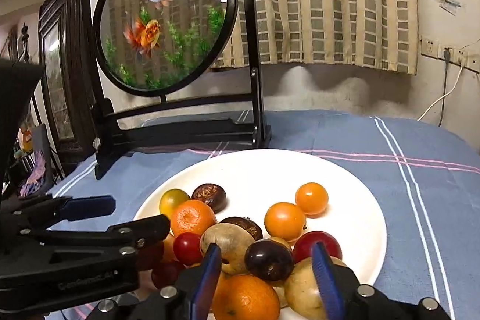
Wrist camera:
Camera's view: is rightward or leftward the way to push the round fish tank so it ends up touching the big orange at (246, 308)? Answer in JSON.
=> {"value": "rightward"}
If you scatter-plot the objects' pixel coordinates on matplotlib's default y-up axes without inverting them, which of the big orange at (246, 308) or the round fish tank is plotted lower? Answer in JSON.
=> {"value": "the round fish tank"}
Would the brown fruit at (229, 243) need a longer hook than the round fish tank to pull it in to the camera? Answer in JSON.
=> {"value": "no"}
If this scene were split into depth-ordered layers for compositing, would the layer for the big orange at (246, 308) sit below the layer for the round fish tank? Answer in JSON.
=> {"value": "no"}
Trimming the picture strip by strip from its bottom, does the big orange at (246, 308) survive longer than the round fish tank? Answer in JSON.
=> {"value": "no"}
If the big orange at (246, 308) slid into the round fish tank, which way would the round fish tank get knocked from the camera's view, left or right? Answer in JSON.
=> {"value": "left"}
